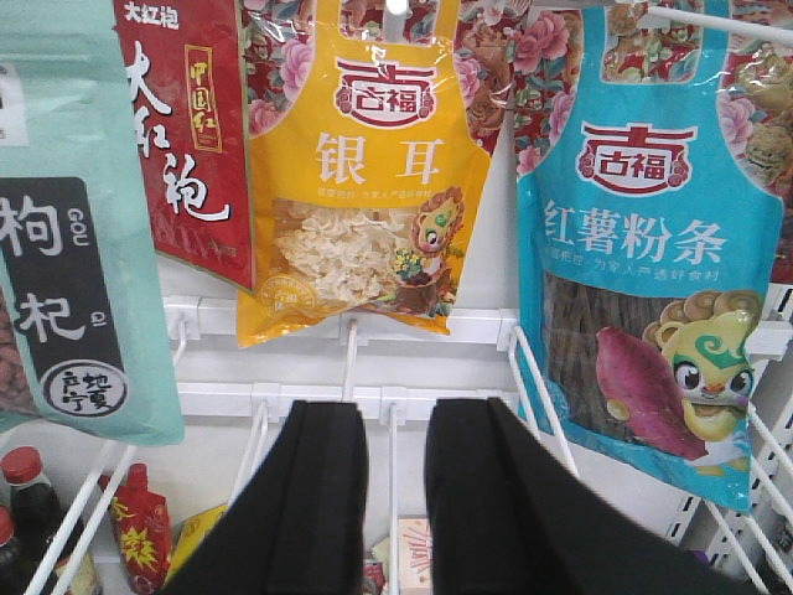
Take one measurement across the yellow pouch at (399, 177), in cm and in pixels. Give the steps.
Physical size ~ 16.8 cm
Edge pixels: (252, 166), (482, 184)
Size in pixels = sqrt((482 - 252)**2 + (184 - 166)**2) = 231 px
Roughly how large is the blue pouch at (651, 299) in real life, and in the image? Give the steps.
Physical size ~ 33.7 cm
Edge pixels: (644, 28), (657, 478)
Size in pixels = sqrt((657 - 644)**2 + (478 - 28)**2) = 450 px
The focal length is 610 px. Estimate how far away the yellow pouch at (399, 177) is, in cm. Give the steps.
Depth = focal length * physical size / size in pixels = 610 * 16.8 / 231 = 44.4 cm
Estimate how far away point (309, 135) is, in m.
0.396
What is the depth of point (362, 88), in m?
0.390
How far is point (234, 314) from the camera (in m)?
0.528
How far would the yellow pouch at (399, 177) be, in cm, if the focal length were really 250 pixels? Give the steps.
Depth = focal length * physical size / size in pixels = 250 * 16.8 / 231 = 18.2 cm
